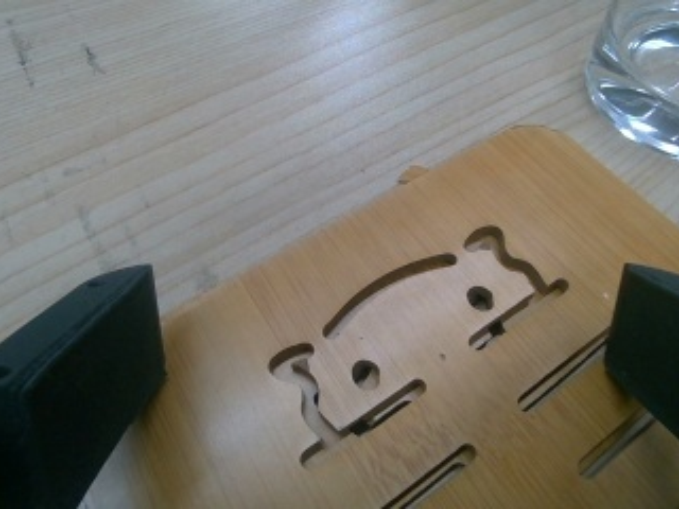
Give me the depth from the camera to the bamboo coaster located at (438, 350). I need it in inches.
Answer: About 3.6 in
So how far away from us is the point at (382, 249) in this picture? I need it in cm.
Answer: About 11.3 cm
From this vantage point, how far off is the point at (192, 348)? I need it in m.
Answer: About 0.093 m
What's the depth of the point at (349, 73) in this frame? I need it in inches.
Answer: About 6.1 in
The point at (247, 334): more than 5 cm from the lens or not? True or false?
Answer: True
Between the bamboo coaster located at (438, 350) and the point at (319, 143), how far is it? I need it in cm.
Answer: About 7.6 cm
